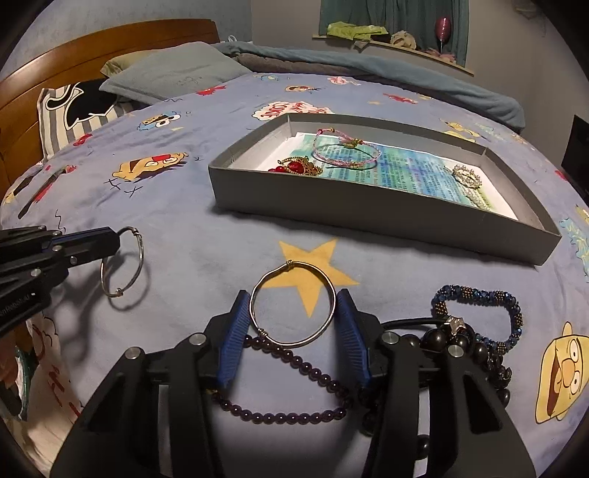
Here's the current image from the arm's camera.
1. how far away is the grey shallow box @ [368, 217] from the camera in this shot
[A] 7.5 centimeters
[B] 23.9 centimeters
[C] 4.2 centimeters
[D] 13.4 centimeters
D
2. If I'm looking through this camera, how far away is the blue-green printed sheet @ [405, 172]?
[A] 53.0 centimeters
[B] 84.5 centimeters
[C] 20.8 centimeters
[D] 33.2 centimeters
C
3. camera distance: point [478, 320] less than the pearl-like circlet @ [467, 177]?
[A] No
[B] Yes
B
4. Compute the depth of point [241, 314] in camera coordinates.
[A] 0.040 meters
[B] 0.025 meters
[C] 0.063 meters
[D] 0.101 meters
D
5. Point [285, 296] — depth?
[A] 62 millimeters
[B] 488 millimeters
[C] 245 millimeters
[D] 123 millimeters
D
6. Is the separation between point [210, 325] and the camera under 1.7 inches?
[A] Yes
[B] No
B
